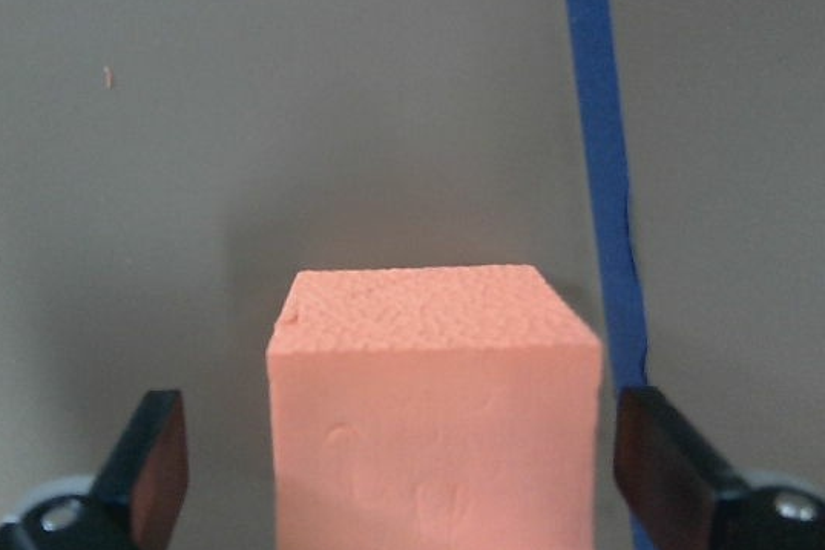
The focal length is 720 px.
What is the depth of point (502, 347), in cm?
12.5
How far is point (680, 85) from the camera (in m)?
0.173
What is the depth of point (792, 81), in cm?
17.2
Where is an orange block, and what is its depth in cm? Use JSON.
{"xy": [434, 389], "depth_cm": 12.6}
